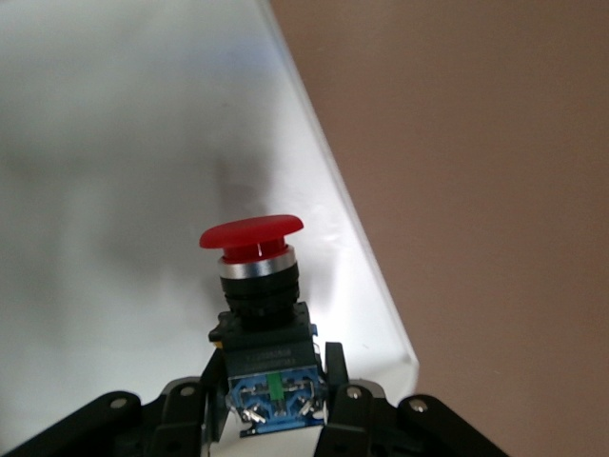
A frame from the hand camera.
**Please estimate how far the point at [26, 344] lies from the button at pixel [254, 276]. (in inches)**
5.8

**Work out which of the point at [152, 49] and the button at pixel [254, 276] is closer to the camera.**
button at pixel [254, 276]

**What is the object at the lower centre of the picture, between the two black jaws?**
A push button with a red mushroom-shaped cap

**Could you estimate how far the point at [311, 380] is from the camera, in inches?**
5.1

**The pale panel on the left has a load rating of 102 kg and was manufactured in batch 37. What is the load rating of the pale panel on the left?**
The load rating of the pale panel is 102 kg.

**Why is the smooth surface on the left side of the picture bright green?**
The smooth surface on the left is not green; it is white.

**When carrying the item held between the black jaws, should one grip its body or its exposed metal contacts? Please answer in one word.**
Body

